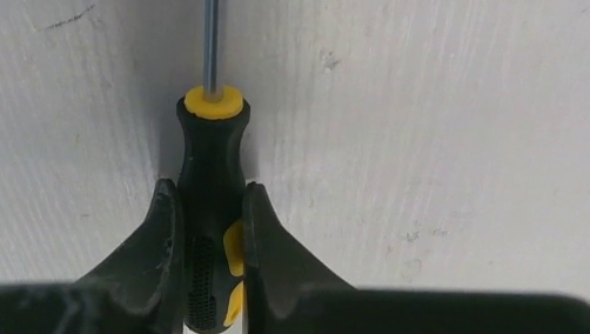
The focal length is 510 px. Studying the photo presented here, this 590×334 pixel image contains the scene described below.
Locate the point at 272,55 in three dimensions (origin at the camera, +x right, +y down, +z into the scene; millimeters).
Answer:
(-6, -29, 130)

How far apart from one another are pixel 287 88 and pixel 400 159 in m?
0.045

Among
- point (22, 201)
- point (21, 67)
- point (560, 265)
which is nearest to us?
point (21, 67)

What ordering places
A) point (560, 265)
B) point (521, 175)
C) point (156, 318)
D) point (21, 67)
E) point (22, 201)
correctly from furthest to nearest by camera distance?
1. point (560, 265)
2. point (521, 175)
3. point (22, 201)
4. point (21, 67)
5. point (156, 318)

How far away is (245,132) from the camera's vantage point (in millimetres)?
144

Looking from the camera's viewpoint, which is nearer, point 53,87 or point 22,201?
point 53,87

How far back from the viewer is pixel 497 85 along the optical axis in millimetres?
149

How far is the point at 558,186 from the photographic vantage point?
0.181m

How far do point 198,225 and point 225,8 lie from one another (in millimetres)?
56

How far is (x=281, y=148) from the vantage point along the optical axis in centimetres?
15.0

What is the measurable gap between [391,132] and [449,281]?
81mm

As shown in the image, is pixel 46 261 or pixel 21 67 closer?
pixel 21 67

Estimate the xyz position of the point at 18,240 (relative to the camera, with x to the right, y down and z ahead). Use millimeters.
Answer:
(-91, 25, 158)

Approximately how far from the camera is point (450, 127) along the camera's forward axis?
156mm

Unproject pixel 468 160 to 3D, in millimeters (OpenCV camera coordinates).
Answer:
(53, -2, 166)

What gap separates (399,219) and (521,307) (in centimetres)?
14.3

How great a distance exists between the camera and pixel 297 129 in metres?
0.147

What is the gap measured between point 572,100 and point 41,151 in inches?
6.05

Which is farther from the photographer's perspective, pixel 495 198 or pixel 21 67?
pixel 495 198

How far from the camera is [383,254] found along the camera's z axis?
18.9 centimetres

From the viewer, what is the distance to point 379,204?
17.2 centimetres

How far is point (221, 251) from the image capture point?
137mm

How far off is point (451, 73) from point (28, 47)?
0.111 metres
